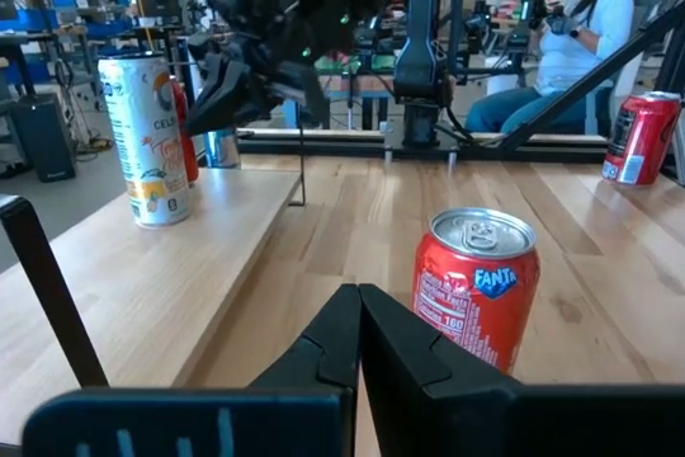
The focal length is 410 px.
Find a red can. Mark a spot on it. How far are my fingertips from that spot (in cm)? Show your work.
Where the fingertips would meet: pixel (360, 304), depth ~ 11.0 cm
Red can: pixel (476, 278), depth ~ 20.1 cm
Ahead = object depth - fingertip depth = 20.1 - 11.0 = 9.1 cm
Right of the fingertips ~ 6.5 cm
Down from the fingertips ~ 0.3 cm
Total distance = sqrt(ahead**2 + right**2 + down**2) = sqrt(9.1**2 + 6.5**2 + 0.3**2) = 11.2 cm
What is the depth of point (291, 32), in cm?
37.3
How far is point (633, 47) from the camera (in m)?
0.594
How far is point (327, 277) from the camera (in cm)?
40.3
